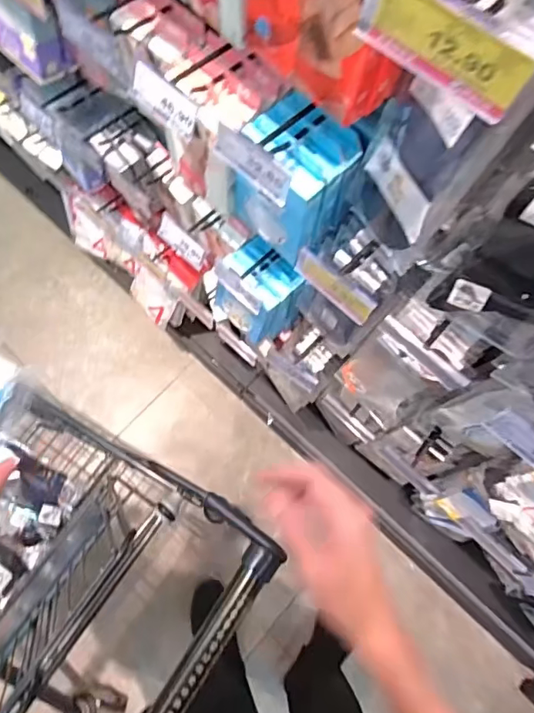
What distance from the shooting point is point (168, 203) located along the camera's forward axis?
0.970m

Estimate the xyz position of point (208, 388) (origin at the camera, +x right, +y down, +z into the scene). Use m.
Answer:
(-0.175, 0.077, 1.433)

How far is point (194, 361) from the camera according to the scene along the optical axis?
1442 millimetres

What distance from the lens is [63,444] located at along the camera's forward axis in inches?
38.48

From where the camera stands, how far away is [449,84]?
28.7 centimetres

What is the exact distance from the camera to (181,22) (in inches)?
23.20

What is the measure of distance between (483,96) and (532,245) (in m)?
0.155

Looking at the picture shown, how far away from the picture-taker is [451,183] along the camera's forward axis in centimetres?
43.4

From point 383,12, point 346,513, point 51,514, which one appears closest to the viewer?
point 383,12

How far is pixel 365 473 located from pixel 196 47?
1.018m

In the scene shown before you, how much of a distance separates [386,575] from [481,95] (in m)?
1.292

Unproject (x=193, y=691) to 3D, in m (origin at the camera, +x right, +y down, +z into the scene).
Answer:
(-0.066, 0.274, 0.455)

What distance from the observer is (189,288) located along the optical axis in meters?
1.102

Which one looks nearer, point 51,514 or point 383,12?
point 383,12

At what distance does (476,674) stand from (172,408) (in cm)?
96.6

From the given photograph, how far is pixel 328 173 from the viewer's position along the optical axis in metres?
0.546

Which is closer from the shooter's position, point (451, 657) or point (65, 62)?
point (65, 62)

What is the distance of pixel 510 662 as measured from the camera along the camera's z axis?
54.38 inches

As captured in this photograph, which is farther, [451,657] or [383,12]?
[451,657]

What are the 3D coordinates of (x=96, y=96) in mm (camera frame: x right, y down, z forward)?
(-332, -505, 902)

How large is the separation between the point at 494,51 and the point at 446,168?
0.565 feet

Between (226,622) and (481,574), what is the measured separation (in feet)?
3.195

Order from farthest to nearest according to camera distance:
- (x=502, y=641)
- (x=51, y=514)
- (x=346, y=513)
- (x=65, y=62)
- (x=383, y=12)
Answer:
1. (x=502, y=641)
2. (x=51, y=514)
3. (x=65, y=62)
4. (x=346, y=513)
5. (x=383, y=12)
